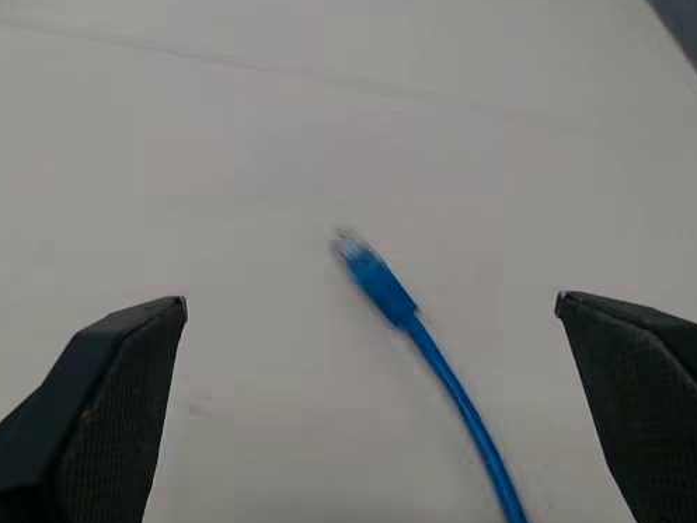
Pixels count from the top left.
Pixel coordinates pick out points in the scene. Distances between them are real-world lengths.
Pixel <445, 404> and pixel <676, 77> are 306 millimeters apart.
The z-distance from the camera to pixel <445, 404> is 172 millimeters.
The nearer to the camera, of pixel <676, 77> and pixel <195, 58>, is pixel <195, 58>.
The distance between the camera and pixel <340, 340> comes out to 179 millimeters.
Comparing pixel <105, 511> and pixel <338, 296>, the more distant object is pixel <338, 296>.
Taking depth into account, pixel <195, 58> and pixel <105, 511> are 254 millimeters apart.
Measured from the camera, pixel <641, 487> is 79 millimeters away.
